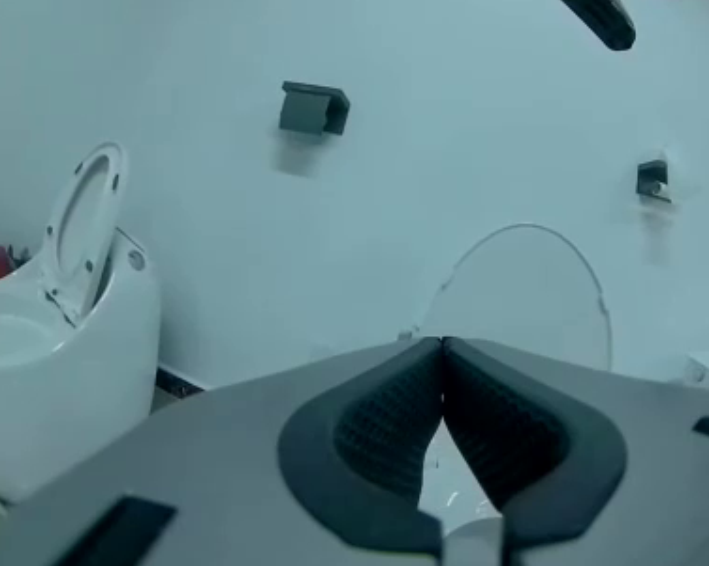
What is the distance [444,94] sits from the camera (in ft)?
2.31

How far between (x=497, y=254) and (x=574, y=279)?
0.535 ft

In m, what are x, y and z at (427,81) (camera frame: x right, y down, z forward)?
(0.198, -0.617, 0.707)

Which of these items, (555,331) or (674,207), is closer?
(555,331)

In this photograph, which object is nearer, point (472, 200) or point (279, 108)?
point (472, 200)

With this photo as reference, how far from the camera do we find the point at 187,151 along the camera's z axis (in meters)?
0.94

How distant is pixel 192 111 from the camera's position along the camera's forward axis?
0.92 metres

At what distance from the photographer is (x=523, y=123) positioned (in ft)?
2.17

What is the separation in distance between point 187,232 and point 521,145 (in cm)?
116.5

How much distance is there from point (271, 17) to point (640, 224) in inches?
61.07

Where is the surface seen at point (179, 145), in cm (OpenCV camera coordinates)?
(-67.5, -45.3, 95.0)

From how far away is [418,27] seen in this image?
67.3 centimetres

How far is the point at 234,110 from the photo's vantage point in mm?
875

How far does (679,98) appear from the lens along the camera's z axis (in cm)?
45.7

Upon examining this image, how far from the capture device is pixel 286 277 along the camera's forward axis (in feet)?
3.03

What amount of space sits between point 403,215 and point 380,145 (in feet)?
0.74

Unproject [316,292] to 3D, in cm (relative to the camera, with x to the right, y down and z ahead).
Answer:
(-11.4, 2.9, 91.0)

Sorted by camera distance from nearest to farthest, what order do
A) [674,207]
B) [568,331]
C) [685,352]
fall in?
[568,331]
[674,207]
[685,352]

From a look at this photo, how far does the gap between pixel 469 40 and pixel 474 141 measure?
0.37 m

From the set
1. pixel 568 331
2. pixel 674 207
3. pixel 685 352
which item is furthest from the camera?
pixel 685 352

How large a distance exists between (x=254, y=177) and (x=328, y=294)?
1.438 ft

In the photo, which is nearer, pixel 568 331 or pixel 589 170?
pixel 568 331

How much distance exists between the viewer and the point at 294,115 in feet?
2.41
